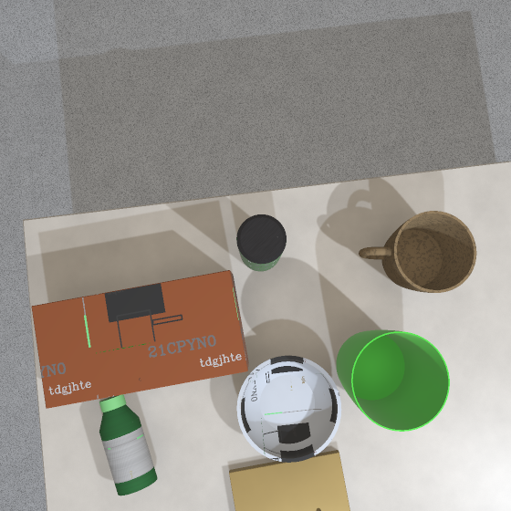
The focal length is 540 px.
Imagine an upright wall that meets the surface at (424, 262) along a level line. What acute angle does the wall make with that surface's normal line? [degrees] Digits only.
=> 0
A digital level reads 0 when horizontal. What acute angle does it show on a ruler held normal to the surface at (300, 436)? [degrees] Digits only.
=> 49
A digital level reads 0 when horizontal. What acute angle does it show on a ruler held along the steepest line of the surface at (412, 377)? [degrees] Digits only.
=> 87
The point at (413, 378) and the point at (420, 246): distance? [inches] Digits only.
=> 6.6
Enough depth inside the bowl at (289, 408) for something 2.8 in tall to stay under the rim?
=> No.
